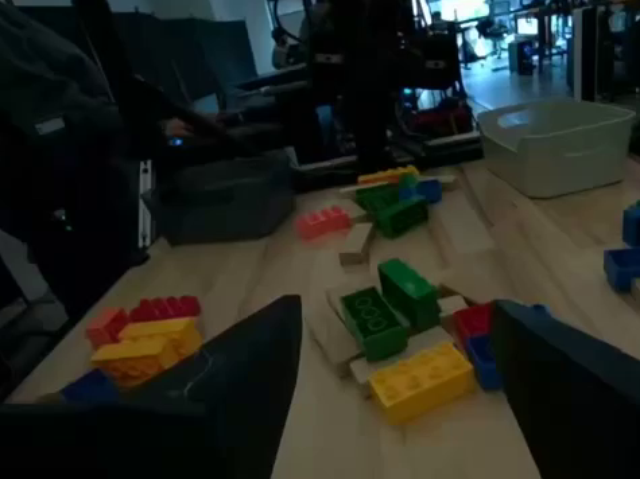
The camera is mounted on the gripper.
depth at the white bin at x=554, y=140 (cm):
50.1
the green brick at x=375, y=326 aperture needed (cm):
3.4
